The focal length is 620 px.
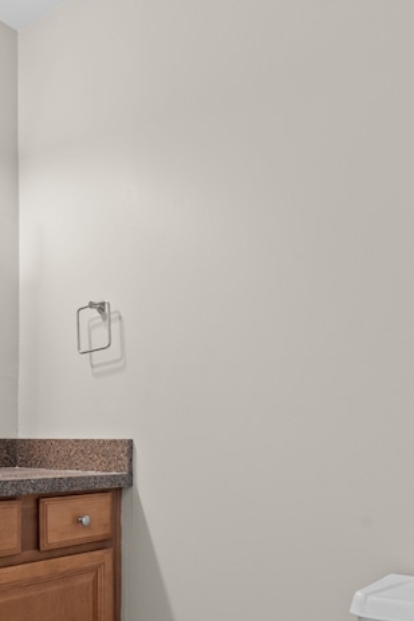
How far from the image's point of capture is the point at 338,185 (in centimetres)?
161

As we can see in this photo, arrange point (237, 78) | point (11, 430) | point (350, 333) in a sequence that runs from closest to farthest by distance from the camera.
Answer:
point (350, 333), point (237, 78), point (11, 430)

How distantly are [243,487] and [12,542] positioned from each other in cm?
62

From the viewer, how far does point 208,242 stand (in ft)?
6.04

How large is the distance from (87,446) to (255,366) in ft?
2.29

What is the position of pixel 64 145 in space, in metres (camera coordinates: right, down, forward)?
(-0.47, -0.53, 2.33)

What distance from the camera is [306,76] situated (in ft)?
5.66

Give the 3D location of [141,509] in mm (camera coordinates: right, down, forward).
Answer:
(-203, 613, 1861)

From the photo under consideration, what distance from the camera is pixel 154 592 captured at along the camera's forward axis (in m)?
1.77

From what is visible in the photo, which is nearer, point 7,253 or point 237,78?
point 237,78

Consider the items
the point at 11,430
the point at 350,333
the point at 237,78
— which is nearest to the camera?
the point at 350,333

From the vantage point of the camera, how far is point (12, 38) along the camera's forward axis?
102 inches

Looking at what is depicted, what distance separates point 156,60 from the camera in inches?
82.2

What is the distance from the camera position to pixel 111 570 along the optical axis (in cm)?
184

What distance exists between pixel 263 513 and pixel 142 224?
3.16ft

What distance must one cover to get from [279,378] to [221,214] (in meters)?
0.50

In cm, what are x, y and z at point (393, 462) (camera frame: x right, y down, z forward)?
(43, 35, 138)

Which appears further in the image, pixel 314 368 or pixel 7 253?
pixel 7 253

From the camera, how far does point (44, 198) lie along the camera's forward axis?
2.37m

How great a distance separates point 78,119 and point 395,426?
1.53m

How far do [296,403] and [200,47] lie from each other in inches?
42.4

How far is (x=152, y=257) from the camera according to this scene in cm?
198

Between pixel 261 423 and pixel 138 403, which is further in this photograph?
pixel 138 403
